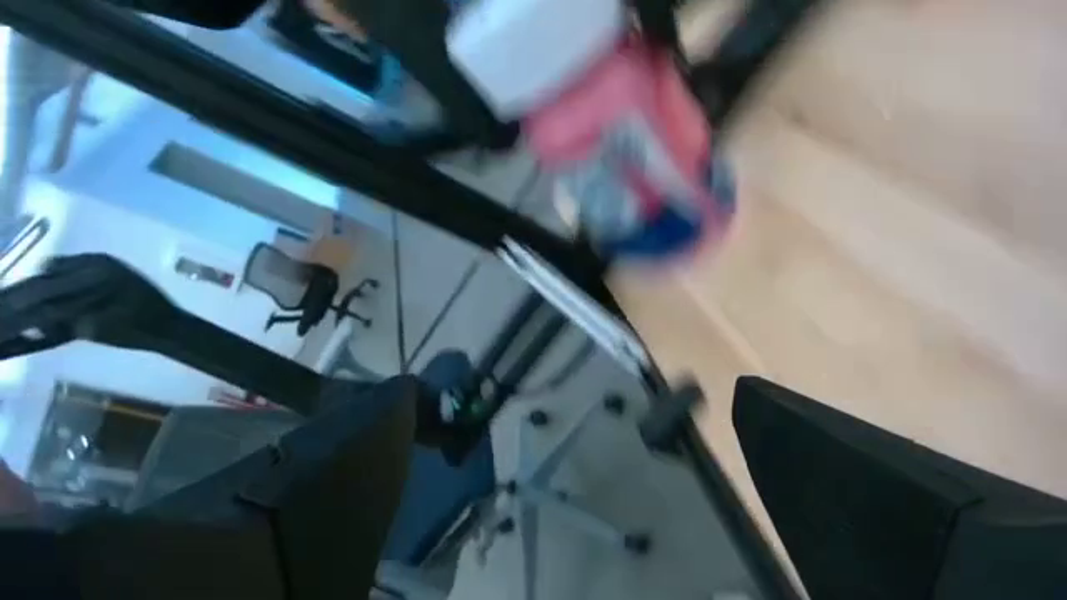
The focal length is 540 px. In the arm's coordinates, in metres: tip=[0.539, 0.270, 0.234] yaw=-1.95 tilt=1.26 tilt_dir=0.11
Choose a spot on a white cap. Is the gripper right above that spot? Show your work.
White cap: at (527, 44)
Spot straight below the gripper: (1045, 553)
Error right in the image: about 0.030 m (as if seen from straight overhead; perspective puts the point's pixel left of the landing spot)
Error up in the image: about 0.054 m
Image right, in the arm's axes = (cos(yaw), sin(yaw)) = (cos(-1.95), sin(-1.95)) = (-0.370, -0.929)
Image up, in the arm's axes = (-sin(yaw), cos(yaw)) = (0.929, -0.370)
Move = error right * image right + error up * image up = 0.030 * (-0.370, -0.929) + 0.054 * (0.929, -0.370) = (0.039, -0.048) m
Goal = tip + move = (0.539, 0.270) + (0.039, -0.048) = (0.578, 0.222) m
Length of the move = sqrt(0.039^2 + (-0.048)^2) = 0.062 m
Lined up (within 0.02 m)? 0.062 >= 0.02, so no
